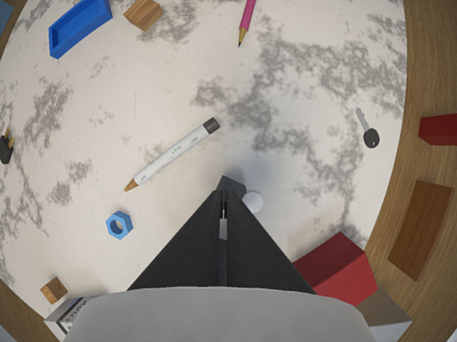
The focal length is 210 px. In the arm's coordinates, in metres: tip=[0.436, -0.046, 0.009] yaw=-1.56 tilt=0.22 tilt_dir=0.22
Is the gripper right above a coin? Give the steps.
Coin: pixel (253, 201)
Where the gripper would land: (225, 191)
Offset right in the picture ~ 0.026 m
Offset up in the picture ~ -0.013 m
Picture right, in the arm's axes = (cos(yaw), sin(yaw)) = (cos(-1.56), sin(-1.56)) = (0.011, -1.000)
Picture up, in the arm's axes = (-sin(yaw), cos(yaw)) = (1.000, 0.011)
Move = offset right * picture right + offset up * picture up = 0.026 * (0.011, -1.000) + (-0.013) * (1.000, 0.011) = (-0.013, -0.026) m
New position = tip + move = (0.436, -0.046) + (-0.013, -0.026) = (0.423, -0.072) m
Length of the move = sqrt((-0.013)**2 + (-0.026)**2) = 0.029 m
Lined up (within 0.02 m)? 0.029 >= 0.02, so no
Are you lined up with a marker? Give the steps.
Marker: pixel (173, 153)
Where the gripper would land: (225, 191)
Offset right in the picture ~ -0.049 m
Offset up in the picture ~ 0.031 m
Picture right, in the arm's axes = (cos(yaw), sin(yaw)) = (cos(-1.56), sin(-1.56)) = (0.011, -1.000)
Picture up, in the arm's axes = (-sin(yaw), cos(yaw)) = (1.000, 0.011)
Move = offset right * picture right + offset up * picture up = -0.049 * (0.011, -1.000) + 0.031 * (1.000, 0.011) = (0.030, 0.049) m
New position = tip + move = (0.436, -0.046) + (0.030, 0.049) = (0.466, 0.003) m
Length of the move = sqrt(0.030**2 + 0.049**2) = 0.057 m
Lined up (within 0.02 m)? 0.057 >= 0.02, so no
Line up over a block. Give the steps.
Block: pixel (143, 13)
Where the gripper would land: (225, 191)
Offset right in the picture ~ -0.090 m
Offset up in the picture ~ 0.179 m
Picture right, in the arm's axes = (cos(yaw), sin(yaw)) = (cos(-1.56), sin(-1.56)) = (0.011, -1.000)
Picture up, in the arm's axes = (-sin(yaw), cos(yaw)) = (1.000, 0.011)
Move = offset right * picture right + offset up * picture up = -0.090 * (0.011, -1.000) + 0.179 * (1.000, 0.011) = (0.178, 0.092) m
New position = tip + move = (0.436, -0.046) + (0.178, 0.092) = (0.614, 0.046) m
Length of the move = sqrt(0.178**2 + 0.092**2) = 0.200 m
Lined up to begin with (within 0.02 m)? 0.200 >= 0.02, so no
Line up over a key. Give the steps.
Key: pixel (369, 132)
Where the gripper would land: (225, 191)
Offset right in the picture ~ 0.150 m
Offset up in the picture ~ 0.060 m
Picture right, in the arm's axes = (cos(yaw), sin(yaw)) = (cos(-1.56), sin(-1.56)) = (0.011, -1.000)
Picture up, in the arm's axes = (-sin(yaw), cos(yaw)) = (1.000, 0.011)
Move = offset right * picture right + offset up * picture up = 0.150 * (0.011, -1.000) + 0.060 * (1.000, 0.011) = (0.062, -0.149) m
New position = tip + move = (0.436, -0.046) + (0.062, -0.149) = (0.498, -0.195) m
Length of the move = sqrt(0.062**2 + (-0.149)**2) = 0.161 m
Lined up to begin with (within 0.02 m)? 0.161 >= 0.02, so no
